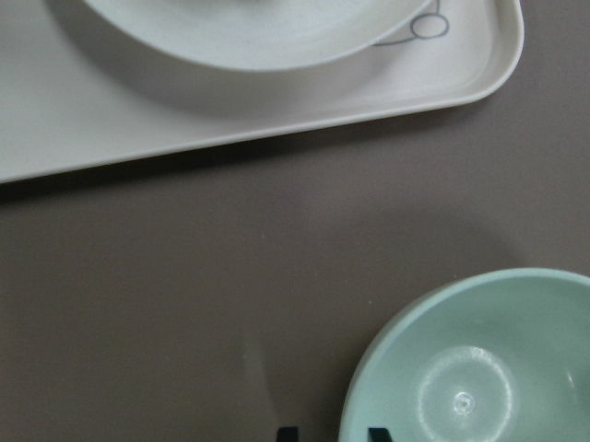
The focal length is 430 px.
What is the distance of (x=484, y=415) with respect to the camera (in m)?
0.190

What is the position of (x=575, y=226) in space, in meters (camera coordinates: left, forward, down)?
(-0.134, 0.203, 0.003)

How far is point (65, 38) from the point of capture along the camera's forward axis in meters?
0.191

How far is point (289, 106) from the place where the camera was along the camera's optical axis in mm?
195

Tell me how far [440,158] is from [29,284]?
19.5 centimetres

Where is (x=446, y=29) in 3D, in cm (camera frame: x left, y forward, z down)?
(-7.1, 20.1, -9.0)

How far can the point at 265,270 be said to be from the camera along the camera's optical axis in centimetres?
19.5

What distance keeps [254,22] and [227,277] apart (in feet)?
0.382

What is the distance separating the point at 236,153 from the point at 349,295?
8.4 centimetres

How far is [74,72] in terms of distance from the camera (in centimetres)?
19.1

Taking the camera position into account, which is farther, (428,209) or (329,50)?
(428,209)

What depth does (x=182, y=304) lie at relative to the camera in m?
0.192

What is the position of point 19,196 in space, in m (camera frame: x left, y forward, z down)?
(0.123, 0.190, -0.010)

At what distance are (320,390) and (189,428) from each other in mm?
61

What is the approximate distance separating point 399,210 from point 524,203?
6.0 centimetres

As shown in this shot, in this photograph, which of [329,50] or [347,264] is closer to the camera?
[329,50]

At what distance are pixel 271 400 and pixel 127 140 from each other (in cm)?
13.4

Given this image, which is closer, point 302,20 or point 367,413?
point 367,413

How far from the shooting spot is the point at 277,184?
19.6 cm

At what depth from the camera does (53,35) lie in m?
0.191

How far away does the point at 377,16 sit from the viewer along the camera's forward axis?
185 millimetres
